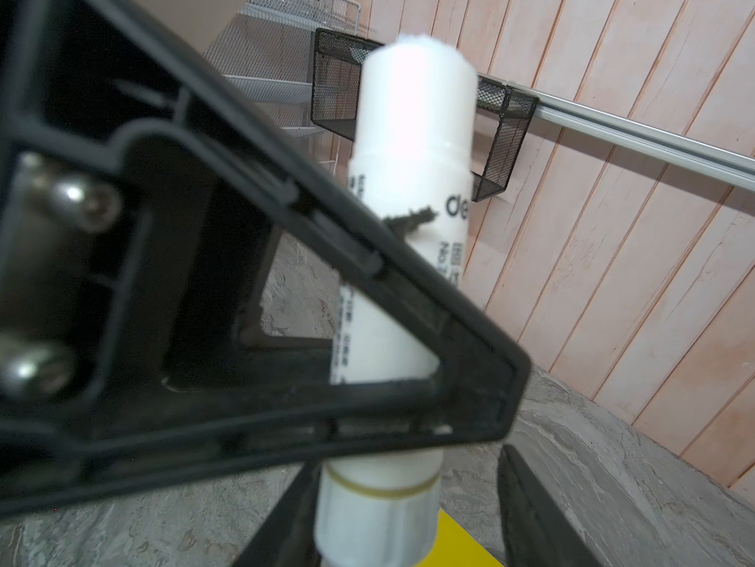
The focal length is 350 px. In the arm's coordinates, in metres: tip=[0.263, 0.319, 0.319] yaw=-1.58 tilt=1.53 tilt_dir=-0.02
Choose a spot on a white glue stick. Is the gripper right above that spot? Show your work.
White glue stick: pixel (407, 138)
Spot straight below the gripper: (409, 465)
Gap right in the picture ≈ -0.016 m
Gap up in the picture ≈ 0.007 m
Picture right, in the arm's axes = (cos(yaw), sin(yaw)) = (cos(-1.58), sin(-1.58)) = (-0.009, -1.000)
Picture up, in the arm's axes = (-sin(yaw), cos(yaw)) = (1.000, -0.009)
Move = gap right * picture right + gap up * picture up = -0.016 * (-0.009, -1.000) + 0.007 * (1.000, -0.009) = (0.007, 0.016) m
New position = tip + move = (0.263, 0.319) + (0.007, 0.016) = (0.270, 0.335) m
Length of the move = sqrt(0.007^2 + 0.016^2) = 0.017 m
Lined up (within 0.02 m)? 0.017 < 0.02, so yes
